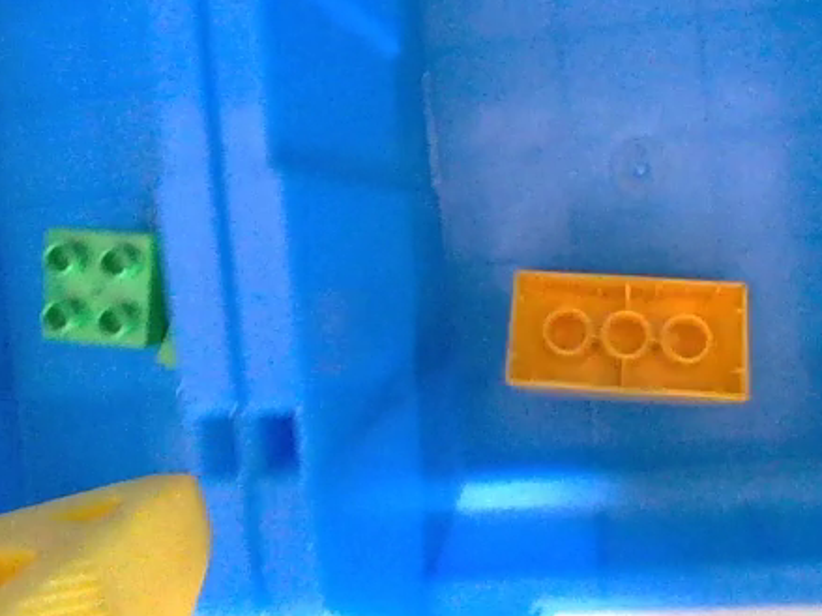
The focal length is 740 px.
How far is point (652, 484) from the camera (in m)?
0.222
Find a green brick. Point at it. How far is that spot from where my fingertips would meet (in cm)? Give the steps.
Where the fingertips would meet: at (527, 513), depth ≈ 9.4 cm
Green brick: at (102, 279), depth ≈ 20.1 cm
Forward = object depth - fingertip depth = 20.1 - 9.4 = 10.7 cm
Right of the fingertips ≈ -11.6 cm
Down from the fingertips ≈ -2.6 cm
Straight-line distance = √(forward² + right² + down²) = √(10.7² + (-11.6)² + (-2.6)²) = 16.0 cm
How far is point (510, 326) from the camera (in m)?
0.229
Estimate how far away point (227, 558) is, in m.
0.125
